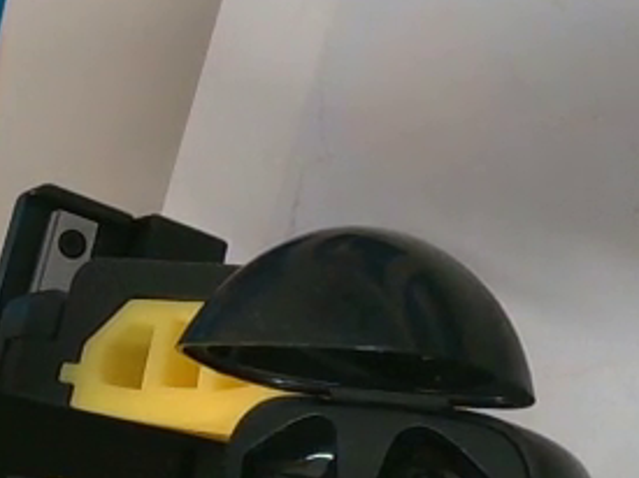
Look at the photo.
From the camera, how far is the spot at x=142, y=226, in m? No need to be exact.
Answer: Approximately 0.19 m
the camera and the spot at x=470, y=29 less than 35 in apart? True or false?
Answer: True
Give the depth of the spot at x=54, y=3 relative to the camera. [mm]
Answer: Approximately 664 mm
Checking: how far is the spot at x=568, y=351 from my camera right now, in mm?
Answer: Approximately 306 mm
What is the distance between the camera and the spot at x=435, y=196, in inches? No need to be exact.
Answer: Approximately 15 in
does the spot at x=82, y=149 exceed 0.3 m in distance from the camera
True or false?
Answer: True
